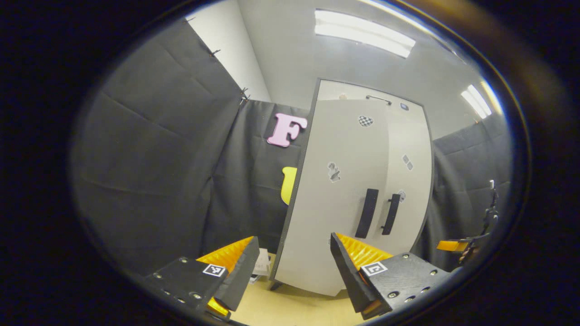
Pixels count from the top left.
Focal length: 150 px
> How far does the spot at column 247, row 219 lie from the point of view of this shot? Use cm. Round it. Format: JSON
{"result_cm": 92}
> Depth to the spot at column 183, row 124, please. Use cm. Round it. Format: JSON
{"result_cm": 62}
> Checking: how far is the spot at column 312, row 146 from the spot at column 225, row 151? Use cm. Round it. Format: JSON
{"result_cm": 80}
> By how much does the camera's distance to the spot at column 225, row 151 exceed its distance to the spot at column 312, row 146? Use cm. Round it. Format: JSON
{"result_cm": 56}
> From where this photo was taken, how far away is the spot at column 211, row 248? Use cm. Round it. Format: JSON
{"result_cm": 78}
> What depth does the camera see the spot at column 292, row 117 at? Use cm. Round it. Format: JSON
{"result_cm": 121}
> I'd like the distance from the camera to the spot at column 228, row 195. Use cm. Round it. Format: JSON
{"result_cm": 93}
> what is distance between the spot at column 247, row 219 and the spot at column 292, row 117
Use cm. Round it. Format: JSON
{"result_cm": 101}
